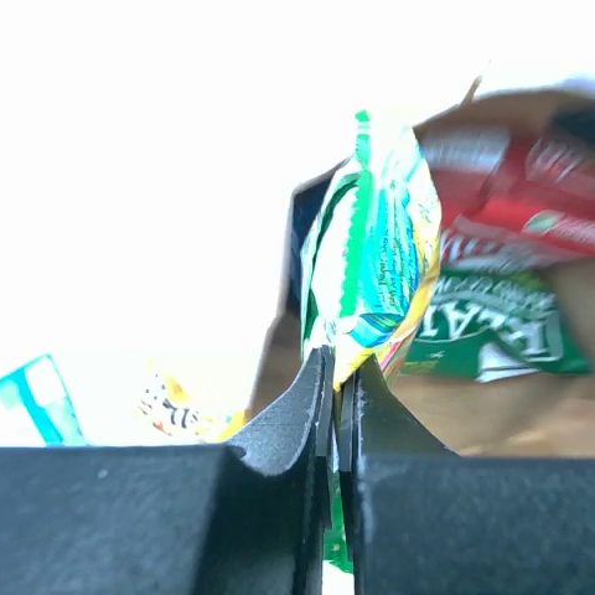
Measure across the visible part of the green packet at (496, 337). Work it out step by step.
Actual size ≈ 8.2 cm
Edge pixels: (496, 378), (498, 273)
Size in pixels = √((498 - 496)² + (378 - 273)²) = 105 px
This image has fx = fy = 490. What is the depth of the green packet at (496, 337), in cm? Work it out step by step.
Depth = focal length · actual size / size in pixels = 490 · 8.2 / 105 = 38.3 cm
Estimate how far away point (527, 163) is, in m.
0.277
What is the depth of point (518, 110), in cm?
24.9
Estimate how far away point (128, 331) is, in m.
0.501
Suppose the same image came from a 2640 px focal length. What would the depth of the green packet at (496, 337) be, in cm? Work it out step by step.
Depth = focal length · actual size / size in pixels = 2640 · 8.2 / 105 = 206.2 cm
